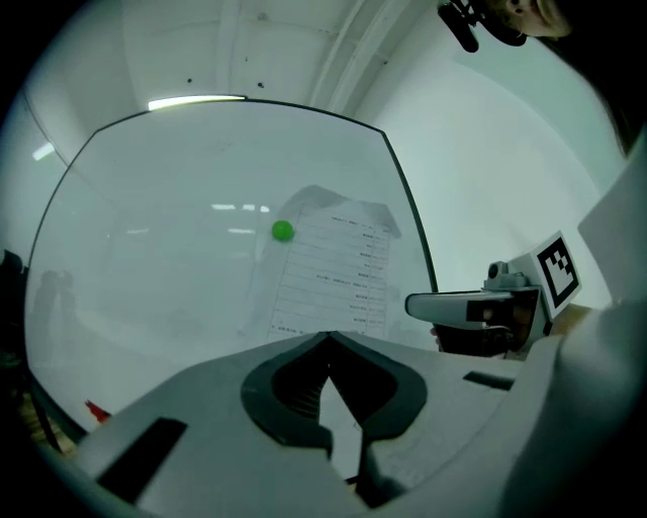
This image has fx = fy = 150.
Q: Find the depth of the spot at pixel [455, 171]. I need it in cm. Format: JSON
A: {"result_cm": 58.3}
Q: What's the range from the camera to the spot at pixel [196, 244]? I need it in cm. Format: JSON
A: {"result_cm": 17.7}
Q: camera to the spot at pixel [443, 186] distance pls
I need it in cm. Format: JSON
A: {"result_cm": 65.6}
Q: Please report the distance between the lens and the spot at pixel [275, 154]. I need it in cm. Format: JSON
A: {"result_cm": 26.5}
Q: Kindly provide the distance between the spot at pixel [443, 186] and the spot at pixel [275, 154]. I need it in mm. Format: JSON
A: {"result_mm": 855}
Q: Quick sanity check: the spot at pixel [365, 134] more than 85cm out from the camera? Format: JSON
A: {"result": false}
